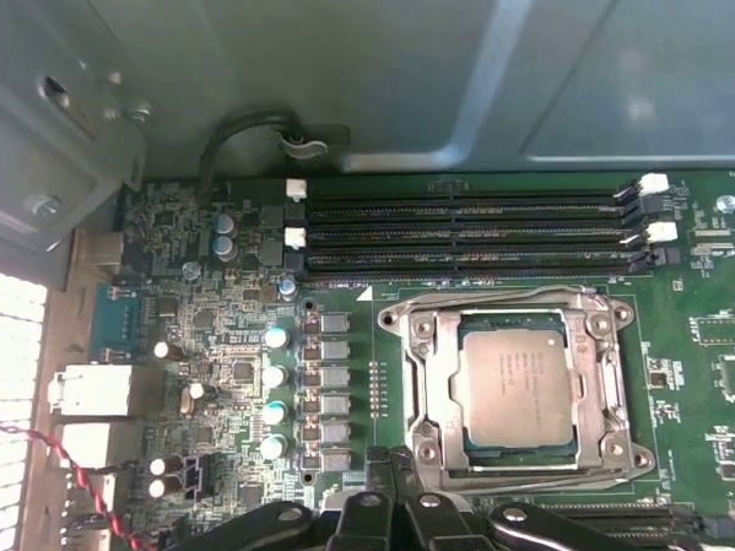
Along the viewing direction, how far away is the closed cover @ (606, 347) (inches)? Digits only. 7.5
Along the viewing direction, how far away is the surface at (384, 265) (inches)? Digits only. 7.9
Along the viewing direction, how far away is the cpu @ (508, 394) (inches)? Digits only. 7.2
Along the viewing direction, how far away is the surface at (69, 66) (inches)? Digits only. 5.0
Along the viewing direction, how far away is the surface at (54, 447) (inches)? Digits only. 6.2
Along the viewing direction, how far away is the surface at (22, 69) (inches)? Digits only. 4.4
